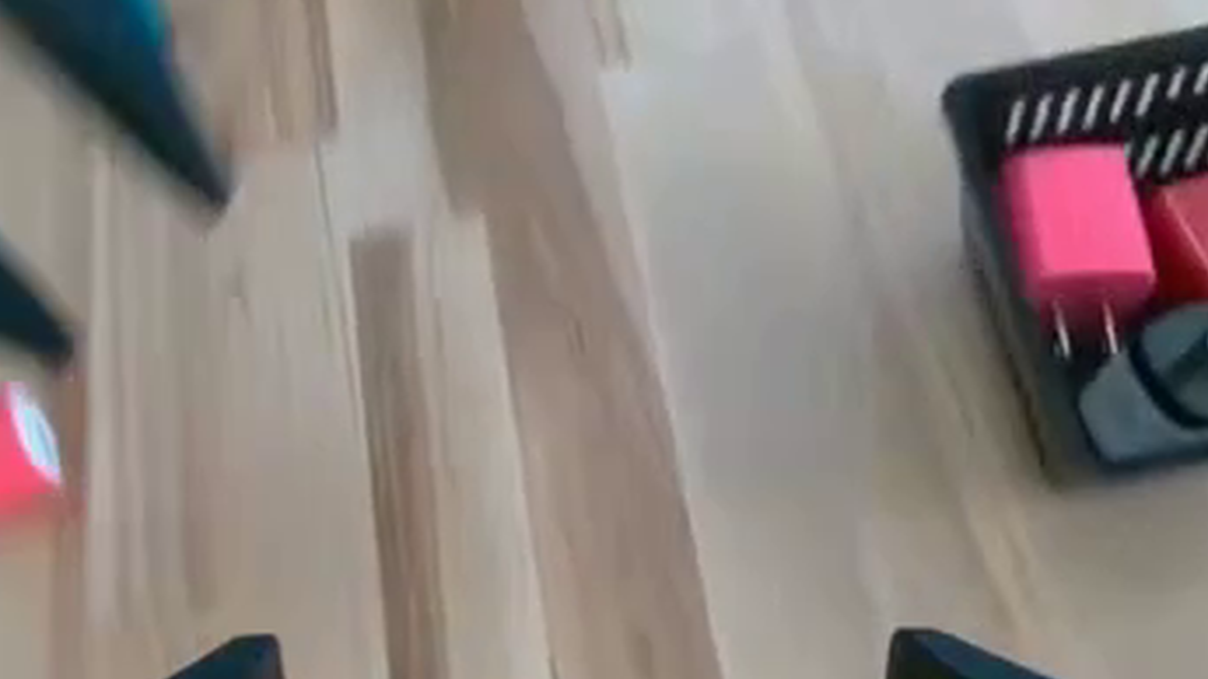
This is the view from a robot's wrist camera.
need width of the red plug block at column 1066, row 183
[a] 0.004 m [b] 0.033 m [c] 0.009 m [d] 0.017 m
[b] 0.033 m
How long is the red plug block at column 1066, row 183 at its longest point?
[a] 0.070 m [b] 0.048 m
[b] 0.048 m
